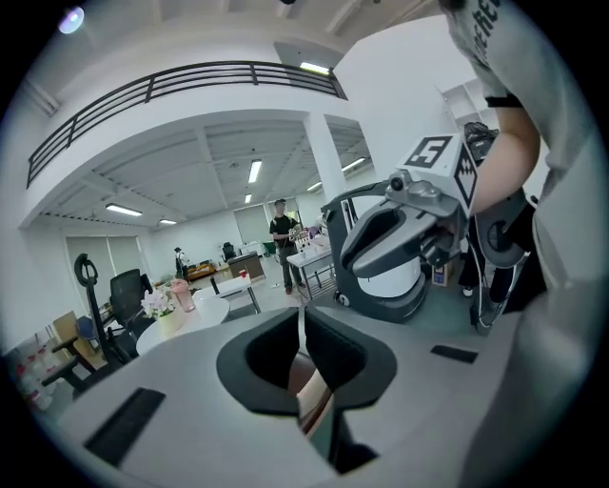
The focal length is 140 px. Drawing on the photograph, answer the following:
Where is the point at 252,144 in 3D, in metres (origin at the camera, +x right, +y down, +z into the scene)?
(-0.936, -1.827, 2.340)

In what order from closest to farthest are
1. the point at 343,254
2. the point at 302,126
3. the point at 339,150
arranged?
1. the point at 343,254
2. the point at 302,126
3. the point at 339,150

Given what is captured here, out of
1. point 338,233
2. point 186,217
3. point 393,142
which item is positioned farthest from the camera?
point 186,217

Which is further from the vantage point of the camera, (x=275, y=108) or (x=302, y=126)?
(x=302, y=126)

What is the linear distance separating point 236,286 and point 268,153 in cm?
274.9

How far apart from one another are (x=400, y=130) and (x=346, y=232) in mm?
1838

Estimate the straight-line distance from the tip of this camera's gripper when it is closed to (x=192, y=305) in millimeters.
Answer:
863

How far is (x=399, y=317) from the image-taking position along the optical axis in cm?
88.3

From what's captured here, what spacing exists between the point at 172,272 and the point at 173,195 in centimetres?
314.6

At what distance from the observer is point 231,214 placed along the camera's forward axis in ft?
16.341

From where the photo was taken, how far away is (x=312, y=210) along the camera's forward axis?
5.058 m

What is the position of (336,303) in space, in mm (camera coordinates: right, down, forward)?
(377, 692, 1480)

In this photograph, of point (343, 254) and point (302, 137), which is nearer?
point (343, 254)

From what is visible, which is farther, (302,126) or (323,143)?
(302,126)

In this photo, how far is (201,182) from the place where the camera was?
2988 millimetres

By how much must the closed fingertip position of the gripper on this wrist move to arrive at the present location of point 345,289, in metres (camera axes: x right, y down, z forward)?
(0.410, 0.410, 1.188)

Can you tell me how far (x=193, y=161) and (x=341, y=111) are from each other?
276.6cm

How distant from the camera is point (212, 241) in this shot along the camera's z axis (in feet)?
15.656

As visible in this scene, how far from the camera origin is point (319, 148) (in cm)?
172.3

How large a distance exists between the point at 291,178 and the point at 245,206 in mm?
1980

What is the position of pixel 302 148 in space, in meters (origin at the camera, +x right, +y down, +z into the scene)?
(0.001, -2.067, 2.876)

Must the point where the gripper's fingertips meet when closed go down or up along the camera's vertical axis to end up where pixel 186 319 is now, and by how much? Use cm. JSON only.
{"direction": "down", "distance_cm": 32.8}

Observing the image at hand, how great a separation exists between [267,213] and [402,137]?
14.499 feet

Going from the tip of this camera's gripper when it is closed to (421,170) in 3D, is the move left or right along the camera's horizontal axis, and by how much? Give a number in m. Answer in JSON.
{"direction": "right", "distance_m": 0.117}

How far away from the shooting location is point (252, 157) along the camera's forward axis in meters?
2.776

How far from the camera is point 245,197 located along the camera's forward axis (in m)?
4.629

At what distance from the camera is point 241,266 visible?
3376 mm
